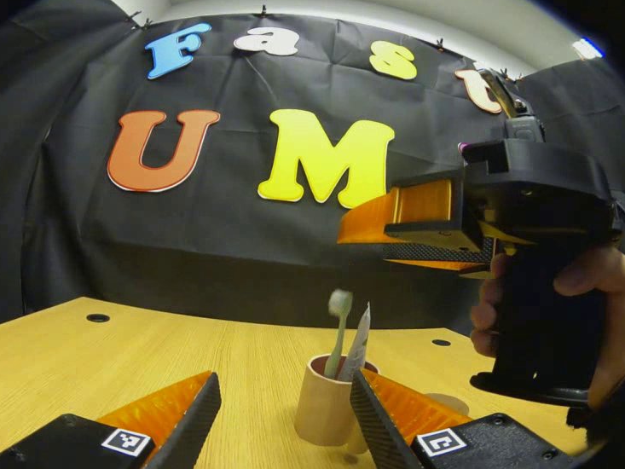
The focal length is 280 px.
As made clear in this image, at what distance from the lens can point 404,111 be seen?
2.450 ft

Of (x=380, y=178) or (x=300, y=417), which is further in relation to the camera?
(x=380, y=178)

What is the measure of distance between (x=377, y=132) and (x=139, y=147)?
2.093ft

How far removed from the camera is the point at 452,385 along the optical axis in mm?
328

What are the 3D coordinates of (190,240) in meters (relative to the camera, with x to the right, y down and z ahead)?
(-0.278, 0.009, 0.582)

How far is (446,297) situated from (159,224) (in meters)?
0.81

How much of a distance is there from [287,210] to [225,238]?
0.16 m

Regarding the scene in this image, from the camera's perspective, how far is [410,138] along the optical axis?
73.0 centimetres

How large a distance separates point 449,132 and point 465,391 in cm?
85.0

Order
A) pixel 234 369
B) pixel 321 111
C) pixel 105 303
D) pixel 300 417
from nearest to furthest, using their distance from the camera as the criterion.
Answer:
pixel 300 417, pixel 234 369, pixel 105 303, pixel 321 111

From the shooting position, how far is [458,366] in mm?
414

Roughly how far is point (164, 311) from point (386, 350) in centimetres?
51.2

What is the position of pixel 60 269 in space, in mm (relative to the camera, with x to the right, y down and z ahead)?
(-645, 74, 470)

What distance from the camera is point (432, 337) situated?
2.043 feet

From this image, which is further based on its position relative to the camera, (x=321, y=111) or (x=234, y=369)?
(x=321, y=111)

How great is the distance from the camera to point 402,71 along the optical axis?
795mm

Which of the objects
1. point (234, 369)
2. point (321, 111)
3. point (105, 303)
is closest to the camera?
point (234, 369)

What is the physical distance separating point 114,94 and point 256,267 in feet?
2.46

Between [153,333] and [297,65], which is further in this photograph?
[297,65]

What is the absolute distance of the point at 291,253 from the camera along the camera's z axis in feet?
2.06

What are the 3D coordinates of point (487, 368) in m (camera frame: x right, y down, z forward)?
(0.359, 0.284, 0.398)

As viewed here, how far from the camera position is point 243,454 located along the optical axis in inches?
6.12

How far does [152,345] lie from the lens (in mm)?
343
